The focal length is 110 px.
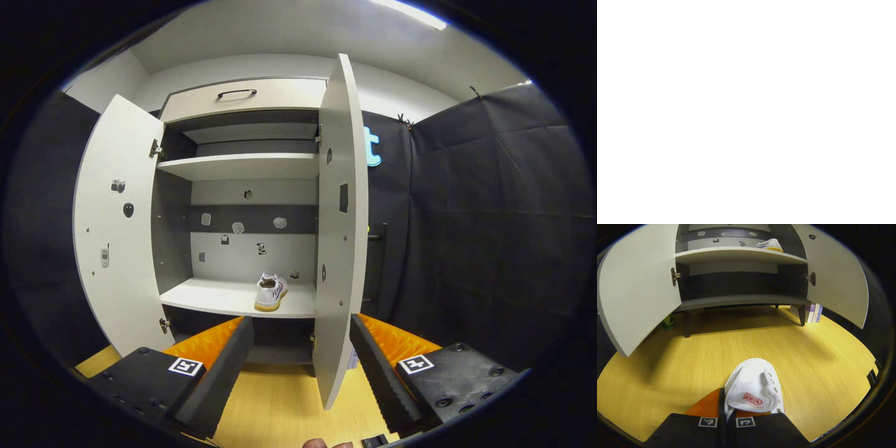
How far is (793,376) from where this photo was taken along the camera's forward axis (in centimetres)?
23.5

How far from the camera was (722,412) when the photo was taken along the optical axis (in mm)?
80

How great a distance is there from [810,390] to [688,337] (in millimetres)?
415

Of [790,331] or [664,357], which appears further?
[790,331]

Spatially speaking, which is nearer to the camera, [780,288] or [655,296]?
[655,296]

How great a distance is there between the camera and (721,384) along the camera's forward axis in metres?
0.21

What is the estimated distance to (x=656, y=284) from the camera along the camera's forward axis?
0.14 m

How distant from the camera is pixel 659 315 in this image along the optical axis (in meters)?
0.16

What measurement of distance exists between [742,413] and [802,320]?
17.80 inches

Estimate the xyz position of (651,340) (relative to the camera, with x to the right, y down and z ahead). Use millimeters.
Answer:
(-371, 18, 318)

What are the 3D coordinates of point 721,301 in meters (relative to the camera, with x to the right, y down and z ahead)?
(-0.069, -0.114, 0.300)

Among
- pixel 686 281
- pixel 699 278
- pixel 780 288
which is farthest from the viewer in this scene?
pixel 780 288

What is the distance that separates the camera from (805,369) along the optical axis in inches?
9.94

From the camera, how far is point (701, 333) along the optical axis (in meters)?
0.38

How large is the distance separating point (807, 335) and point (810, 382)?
236 mm

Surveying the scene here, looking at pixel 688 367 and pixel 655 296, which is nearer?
pixel 655 296

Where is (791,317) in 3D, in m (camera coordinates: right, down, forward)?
(0.235, -0.103, 0.524)

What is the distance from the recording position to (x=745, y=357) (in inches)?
11.21

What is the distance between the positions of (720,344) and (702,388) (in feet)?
0.54

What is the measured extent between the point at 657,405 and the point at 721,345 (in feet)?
0.86

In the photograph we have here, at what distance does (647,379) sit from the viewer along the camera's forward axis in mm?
175

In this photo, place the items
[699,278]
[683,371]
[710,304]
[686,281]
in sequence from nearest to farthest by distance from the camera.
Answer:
[683,371] → [710,304] → [686,281] → [699,278]

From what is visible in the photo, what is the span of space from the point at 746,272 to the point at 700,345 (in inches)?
18.04
